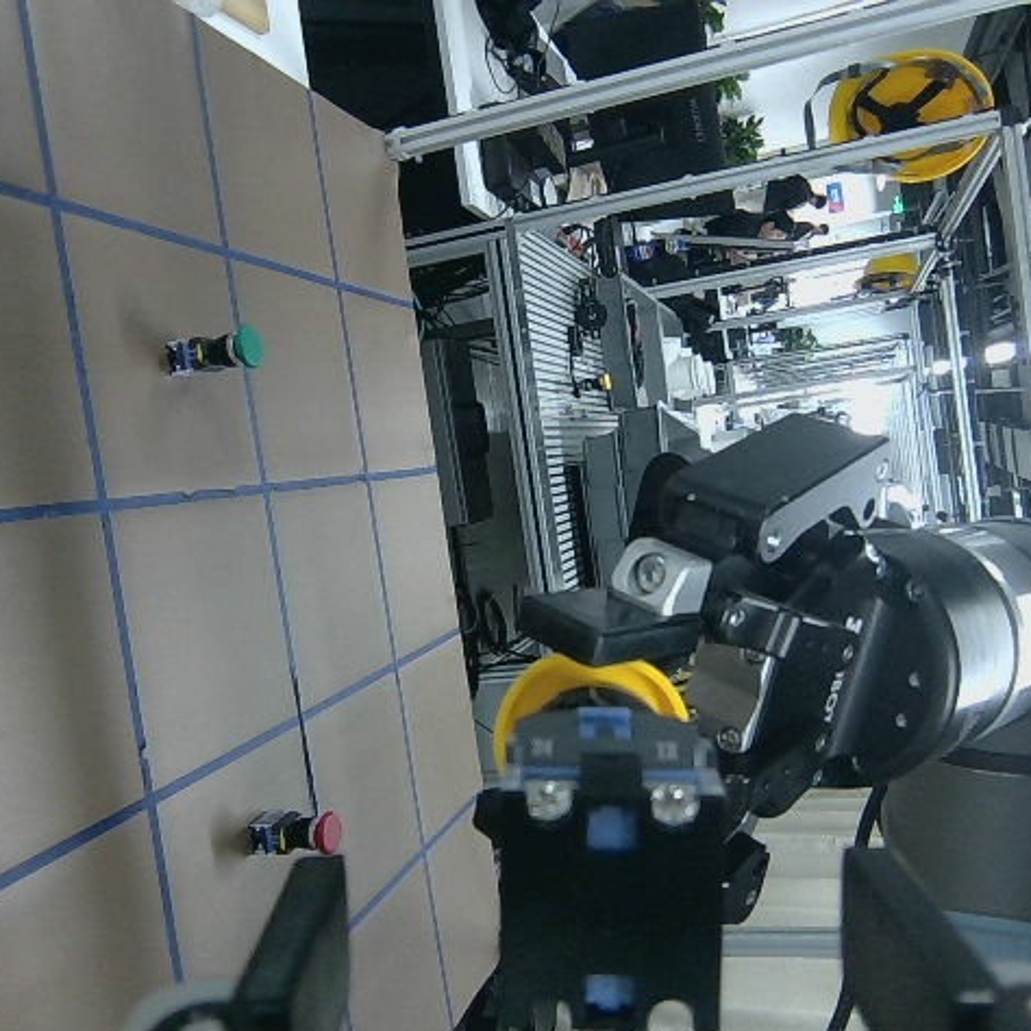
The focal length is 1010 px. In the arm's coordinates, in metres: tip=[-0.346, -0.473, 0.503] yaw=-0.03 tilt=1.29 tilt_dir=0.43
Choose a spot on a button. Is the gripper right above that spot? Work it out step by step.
Button: at (599, 838)
Spot straight below the gripper: (591, 887)
Gap right in the image ≈ 0.051 m
Gap up in the image ≈ 0.009 m
Image right, in the arm's axes = (cos(yaw), sin(yaw)) = (cos(-0.03), sin(-0.03)) = (1.000, -0.030)
Image up, in the arm's axes = (-sin(yaw), cos(yaw)) = (0.030, 1.000)
Move = gap right * image right + gap up * image up = 0.051 * (1.000, -0.030) + 0.009 * (0.030, 1.000) = (0.051, 0.007) m
Goal = tip + move = (-0.346, -0.473) + (0.051, 0.007) = (-0.295, -0.466) m
Length of the move = sqrt(0.051^2 + 0.007^2) = 0.051 m
Lined up (within 0.02 m)? 0.051 >= 0.02, so no
